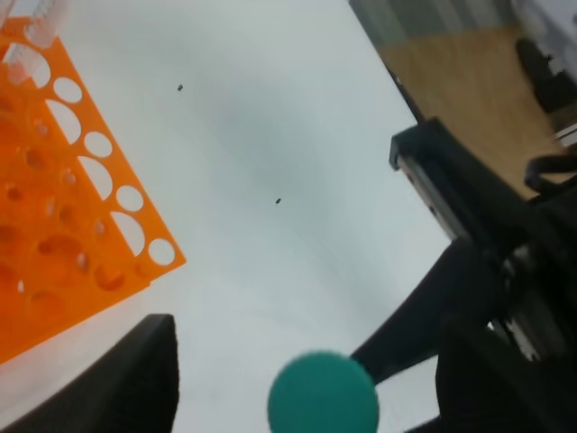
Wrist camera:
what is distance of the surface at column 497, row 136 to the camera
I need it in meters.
Approximately 2.741 meters.

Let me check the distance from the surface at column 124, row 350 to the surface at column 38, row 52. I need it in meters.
Approximately 0.263 meters.

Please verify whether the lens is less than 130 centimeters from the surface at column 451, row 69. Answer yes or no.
No.

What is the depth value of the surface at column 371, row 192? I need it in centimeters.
Approximately 56.2 centimeters.

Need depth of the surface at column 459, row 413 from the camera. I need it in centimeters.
Approximately 11.0 centimeters.

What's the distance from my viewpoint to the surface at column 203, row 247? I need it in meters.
Approximately 0.397 meters.

